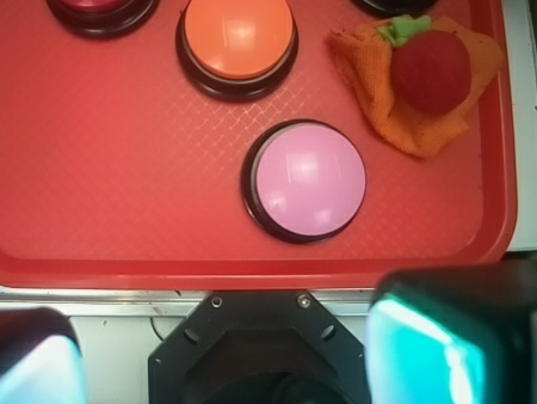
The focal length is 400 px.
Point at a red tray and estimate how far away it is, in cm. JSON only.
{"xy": [106, 209], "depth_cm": 28.7}
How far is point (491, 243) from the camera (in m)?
0.283
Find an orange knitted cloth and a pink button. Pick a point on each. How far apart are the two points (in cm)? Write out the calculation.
Orange knitted cloth: at (397, 108), depth ≈ 26.9 cm
Pink button: at (308, 179), depth ≈ 25.7 cm
Gap in the image plane ≈ 8.2 cm
Depth gap = 26.9 - 25.7 = 1.2 cm
Distance = sqrt(gap in the image plane^2 + depth gap^2) = sqrt(8.2^2 + 1.2^2) = 8.3 cm
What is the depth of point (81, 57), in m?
0.291
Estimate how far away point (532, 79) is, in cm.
30.5
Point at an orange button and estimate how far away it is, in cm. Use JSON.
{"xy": [238, 32], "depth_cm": 25.6}
